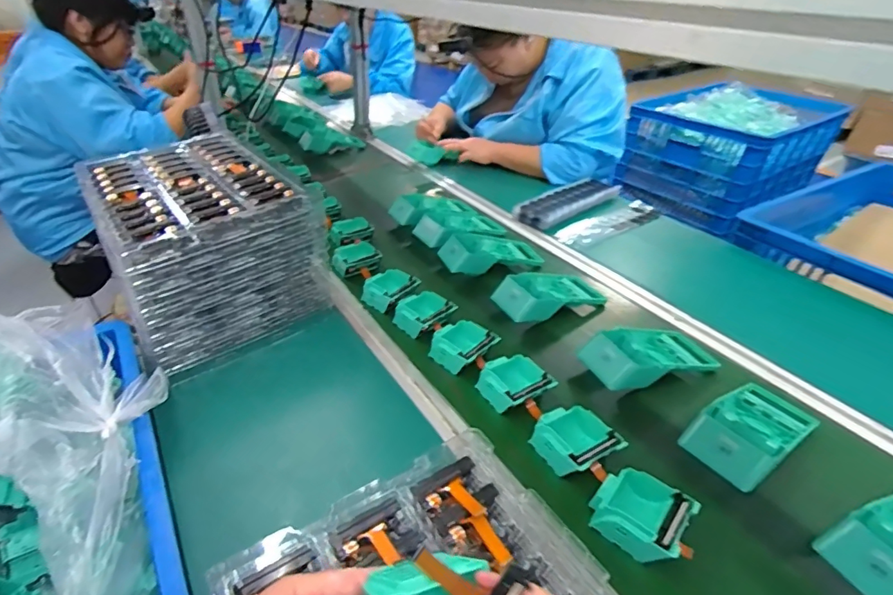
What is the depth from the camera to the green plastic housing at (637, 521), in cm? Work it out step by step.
Edge pixels: (590, 501), (692, 556)
True span across the line of sight ~ 11.8 cm
Apparent span = sqrt((692 - 590)**2 + (556 - 501)**2) = 116 px
Focal length ~ 470 px
Depth = focal length * true span / apparent span = 470 * 11.8 / 116 = 47.8 cm
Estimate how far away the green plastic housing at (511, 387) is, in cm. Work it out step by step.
Edge pixels: (479, 393), (542, 368)
True span across the line of sight ~ 8.9 cm
Apparent span = sqrt((542 - 479)**2 + (393 - 368)**2) = 68 px
Depth = focal length * true span / apparent span = 470 * 8.9 / 68 = 61.5 cm
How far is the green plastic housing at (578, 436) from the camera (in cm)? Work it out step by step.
Edge pixels: (542, 414), (589, 468)
True span across the line of sight ~ 8.3 cm
Apparent span = sqrt((589 - 542)**2 + (468 - 414)**2) = 72 px
Depth = focal length * true span / apparent span = 470 * 8.3 / 72 = 54.2 cm
